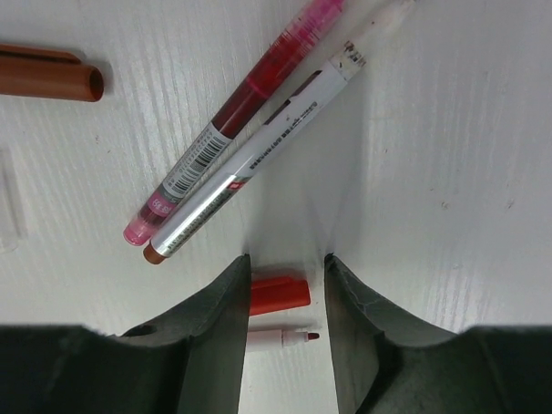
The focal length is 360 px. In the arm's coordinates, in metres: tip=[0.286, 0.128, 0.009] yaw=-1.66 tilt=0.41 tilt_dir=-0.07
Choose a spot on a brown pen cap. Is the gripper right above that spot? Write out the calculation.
Brown pen cap: pixel (31, 72)
Where the gripper would land: (287, 259)
Offset right in the picture ≈ -0.078 m
Offset up in the picture ≈ 0.073 m
Picture right, in the arm's axes = (cos(yaw), sin(yaw)) = (cos(-1.66), sin(-1.66)) = (-0.089, -0.996)
Picture up, in the arm's axes = (-sin(yaw), cos(yaw)) = (0.996, -0.089)
Move = offset right × picture right + offset up × picture up = -0.078 × (-0.089, -0.996) + 0.073 × (0.996, -0.089) = (0.080, 0.071) m
New position = tip + move = (0.286, 0.128) + (0.080, 0.071) = (0.366, 0.199) m
Length of the move = √(0.080² + 0.071²) = 0.107 m
Lined up (within 0.02 m)? 0.107 ≥ 0.02, so no
